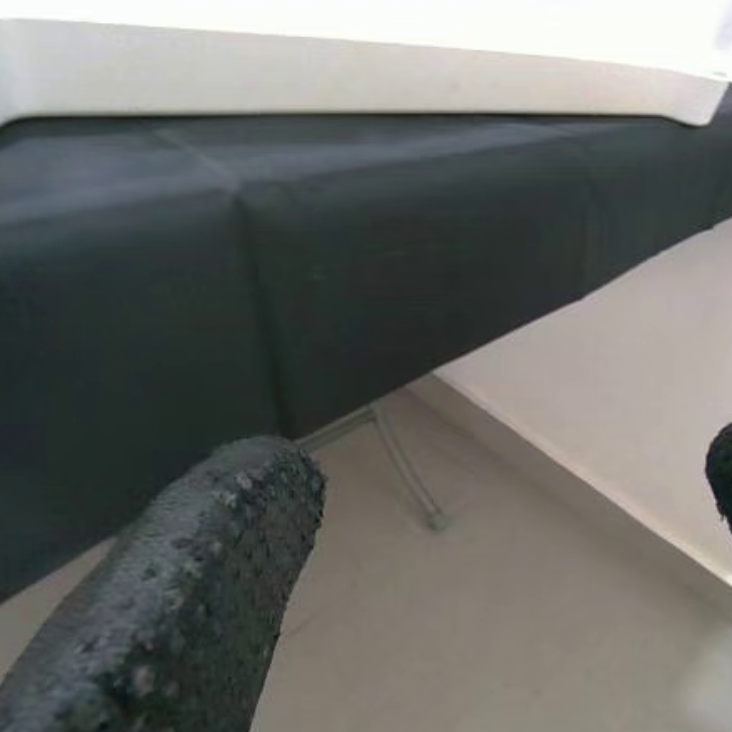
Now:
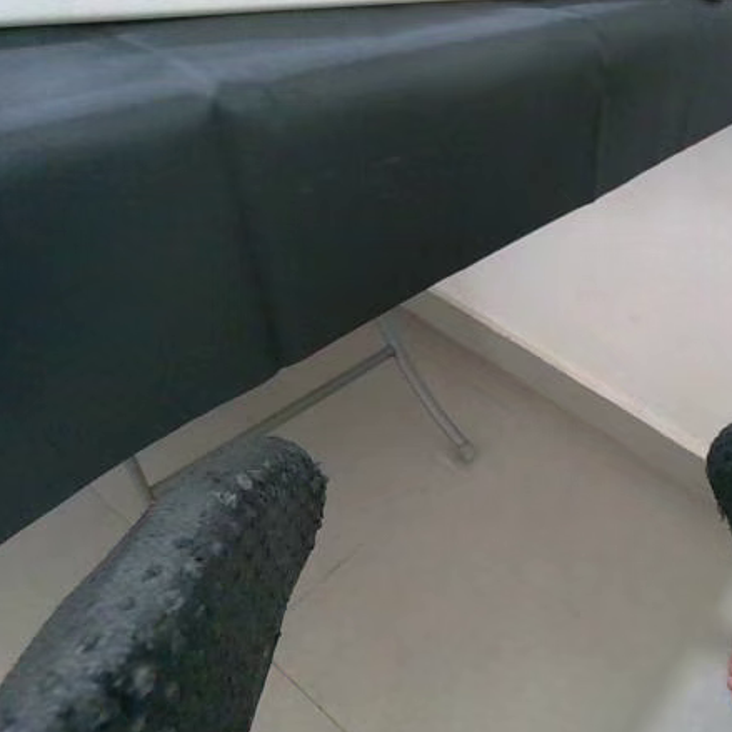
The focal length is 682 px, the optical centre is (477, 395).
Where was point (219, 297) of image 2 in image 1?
[223, 367]
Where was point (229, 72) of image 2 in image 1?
[254, 171]
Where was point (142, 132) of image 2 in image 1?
[174, 220]
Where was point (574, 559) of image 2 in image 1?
[537, 637]
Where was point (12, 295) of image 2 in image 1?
[42, 356]
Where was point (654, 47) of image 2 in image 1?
[635, 164]
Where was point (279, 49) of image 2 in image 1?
[300, 152]
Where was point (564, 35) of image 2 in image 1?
[554, 151]
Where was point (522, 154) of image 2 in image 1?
[510, 252]
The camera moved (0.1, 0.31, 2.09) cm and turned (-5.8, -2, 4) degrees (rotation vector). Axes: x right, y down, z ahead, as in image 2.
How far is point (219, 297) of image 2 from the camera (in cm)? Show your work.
Match in image 1: (223, 367)
Lens distortion: small
Without the rotation = (223, 367) rotated by (5.8, 2, -4) degrees = (244, 315)
Disparity in x = 244 - 219 = 25 px
Pixels from centre = 244 - 477 = -233 px
Depth = (focal length * move right - pixels from centre * move ahead) / disparity = (682 * 0.1 - (-233) * 2.09) / 25 = (68.2 - (-486.97)) / 25 = 555.17 / 25 = 22.2 cm
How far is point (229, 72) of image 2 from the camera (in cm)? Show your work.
Match in image 1: (254, 171)
Lens distortion: small
Without the rotation = (254, 171) rotated by (5.8, 2, -4) degrees = (254, 111)
Disparity in y = 111 - 72 = 39 px
Pixels from centre = 111 - 395 = -284 px
Depth = (focal length * move down - pixels from centre * move ahead) / disparity = (682 * 0.31 - (-284) * 2.09) / 39 = (211.42 - (-593.56)) / 39 = 804.98 / 39 = 20.6 cm
